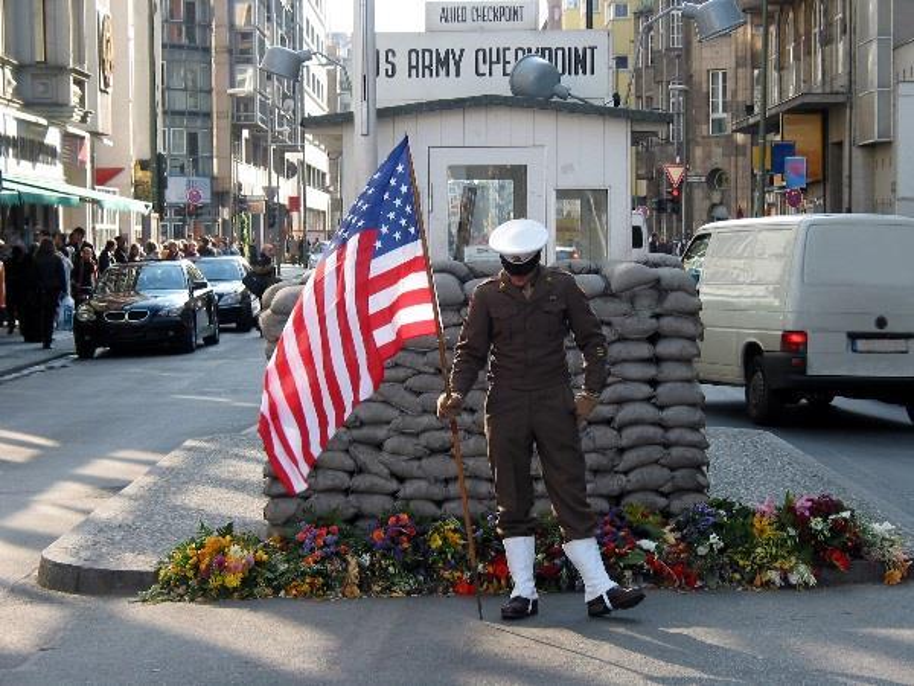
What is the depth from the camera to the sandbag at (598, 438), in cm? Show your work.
Edge pixels: (582, 438), (619, 438)
Actual span parallel to the image plane: about 19.6 cm
Span in the image = 619 - 582 = 37 px
Focal length: about 1880 px
Distance from the camera = focal length * actual span / span in the image = 1880 * 19.6 / 37 = 995.9 cm
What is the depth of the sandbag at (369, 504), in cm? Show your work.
Edge pixels: (350, 502), (394, 502)
Actual span parallel to the image plane: about 22.3 cm
Span in the image = 394 - 350 = 44 px
Distance from the camera = focal length * actual span / span in the image = 1880 * 22.3 / 44 = 952.8 cm
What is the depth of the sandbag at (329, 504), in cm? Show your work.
Edge pixels: (303, 504), (355, 508)
Actual span parallel to the image plane: about 26.5 cm
Span in the image = sqrt((355 - 303)^2 + (508 - 504)^2) = 52 px
Distance from the camera = focal length * actual span / span in the image = 1880 * 26.5 / 52 = 958.1 cm
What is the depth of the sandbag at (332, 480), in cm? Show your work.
Edge pixels: (309, 480), (350, 480)
Actual span parallel to the image plane: about 21.1 cm
Span in the image = 350 - 309 = 41 px
Distance from the camera = focal length * actual span / span in the image = 1880 * 21.1 / 41 = 967.5 cm
